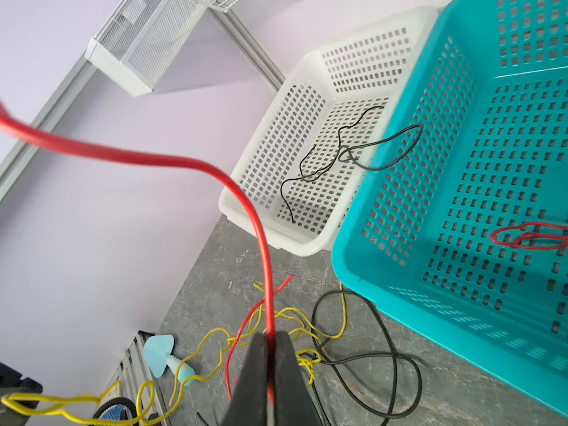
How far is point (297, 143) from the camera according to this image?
52.6 centimetres

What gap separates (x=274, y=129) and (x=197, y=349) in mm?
415

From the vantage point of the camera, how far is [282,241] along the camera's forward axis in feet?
1.05

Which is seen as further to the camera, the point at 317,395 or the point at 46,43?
the point at 46,43

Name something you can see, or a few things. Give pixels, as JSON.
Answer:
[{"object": "red cable", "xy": [133, 160]}]

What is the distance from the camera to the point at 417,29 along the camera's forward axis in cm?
35.8

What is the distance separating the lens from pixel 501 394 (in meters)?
0.23

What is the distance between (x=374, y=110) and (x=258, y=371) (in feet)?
1.54

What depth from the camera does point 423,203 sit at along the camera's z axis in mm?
316

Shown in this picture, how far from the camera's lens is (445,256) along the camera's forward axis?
305 millimetres

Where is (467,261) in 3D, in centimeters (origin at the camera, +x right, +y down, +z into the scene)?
(18.7, 4.5, 28.4)

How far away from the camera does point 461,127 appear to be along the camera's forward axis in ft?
1.11

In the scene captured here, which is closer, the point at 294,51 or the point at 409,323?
the point at 409,323

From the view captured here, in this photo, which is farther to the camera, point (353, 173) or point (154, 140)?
point (154, 140)

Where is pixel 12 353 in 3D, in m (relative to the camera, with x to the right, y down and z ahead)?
(-0.546, 0.263, 0.511)

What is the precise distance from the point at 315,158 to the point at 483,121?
0.25m

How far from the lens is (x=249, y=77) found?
696 millimetres

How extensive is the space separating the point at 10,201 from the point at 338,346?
0.61 m
